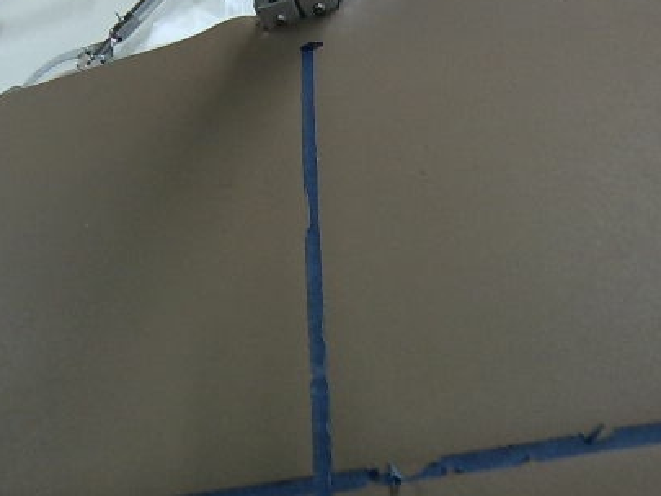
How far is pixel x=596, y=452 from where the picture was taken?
34.2 cm.
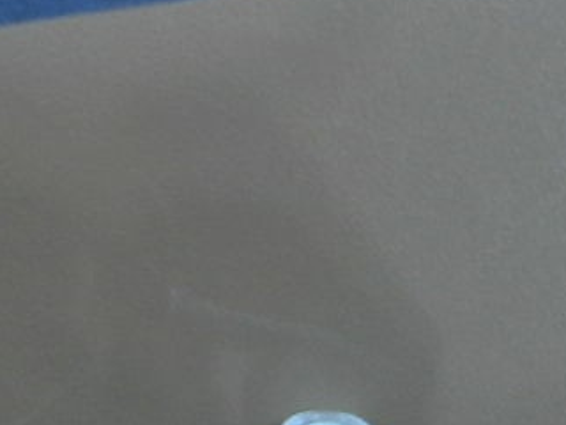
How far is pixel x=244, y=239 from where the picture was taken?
13.9 cm.
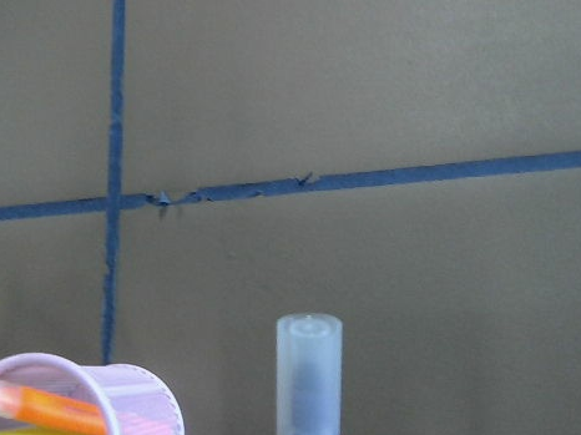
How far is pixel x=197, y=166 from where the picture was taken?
37.7 cm.
